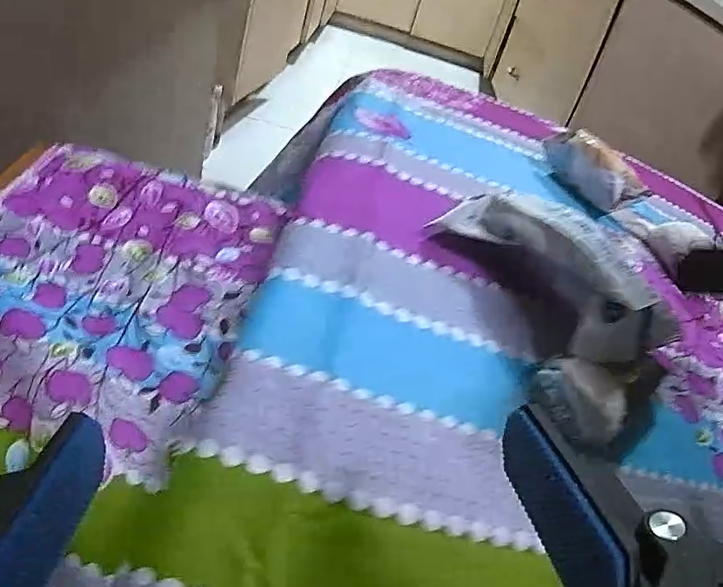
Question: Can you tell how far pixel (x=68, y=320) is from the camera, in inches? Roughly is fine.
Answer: 10 inches

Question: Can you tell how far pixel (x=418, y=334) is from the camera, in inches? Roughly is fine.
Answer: 9 inches

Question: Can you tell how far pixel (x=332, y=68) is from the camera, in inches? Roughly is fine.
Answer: 77 inches

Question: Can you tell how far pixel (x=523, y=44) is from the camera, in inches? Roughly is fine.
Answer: 69 inches

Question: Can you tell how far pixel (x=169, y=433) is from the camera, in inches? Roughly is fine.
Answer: 9 inches

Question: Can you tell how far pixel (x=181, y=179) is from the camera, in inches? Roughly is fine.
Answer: 14 inches

